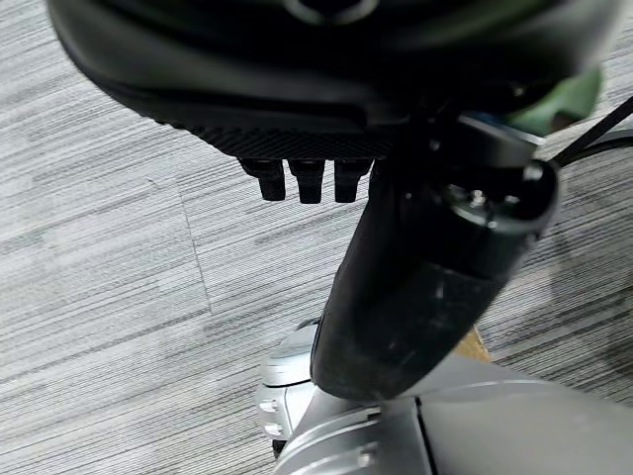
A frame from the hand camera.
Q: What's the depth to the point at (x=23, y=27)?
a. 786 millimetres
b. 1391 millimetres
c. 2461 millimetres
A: a
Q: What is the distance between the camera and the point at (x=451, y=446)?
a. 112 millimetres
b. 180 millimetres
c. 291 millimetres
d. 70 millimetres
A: a
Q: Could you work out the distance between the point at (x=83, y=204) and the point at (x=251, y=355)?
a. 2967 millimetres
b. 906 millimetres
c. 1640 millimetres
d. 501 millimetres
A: d
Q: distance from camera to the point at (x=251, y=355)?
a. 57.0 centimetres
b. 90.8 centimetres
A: a
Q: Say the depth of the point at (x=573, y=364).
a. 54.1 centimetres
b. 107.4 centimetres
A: a
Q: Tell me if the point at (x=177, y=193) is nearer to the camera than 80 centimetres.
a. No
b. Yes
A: b
